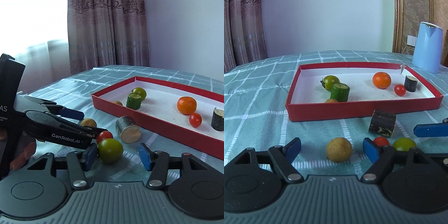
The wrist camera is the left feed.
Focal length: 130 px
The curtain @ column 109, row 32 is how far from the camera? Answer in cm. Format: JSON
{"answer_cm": 98.4}

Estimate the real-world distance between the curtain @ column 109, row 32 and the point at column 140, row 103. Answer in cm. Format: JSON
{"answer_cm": 98.0}

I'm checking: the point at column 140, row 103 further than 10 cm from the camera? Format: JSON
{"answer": true}

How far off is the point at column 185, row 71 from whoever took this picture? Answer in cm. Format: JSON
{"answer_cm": 105.3}

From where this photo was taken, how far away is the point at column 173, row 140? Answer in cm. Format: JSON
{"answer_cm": 19.2}

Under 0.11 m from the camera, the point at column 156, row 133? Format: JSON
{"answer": false}

